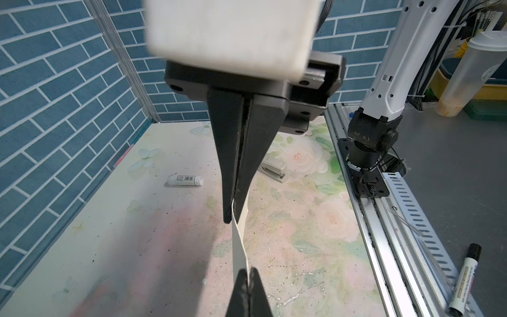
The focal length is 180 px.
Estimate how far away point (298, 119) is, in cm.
14.3
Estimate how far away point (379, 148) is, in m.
0.37
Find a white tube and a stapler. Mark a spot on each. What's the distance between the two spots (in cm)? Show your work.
White tube: at (184, 179), depth ≈ 49.1 cm
Stapler: at (274, 170), depth ≈ 46.6 cm
Gap across the image ≈ 24.5 cm
Depth gap = 49.1 - 46.6 = 2.5 cm
Total distance = √(gap across the image² + depth gap²) = √(24.5² + 2.5²) = 24.6 cm
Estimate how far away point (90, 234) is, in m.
0.44
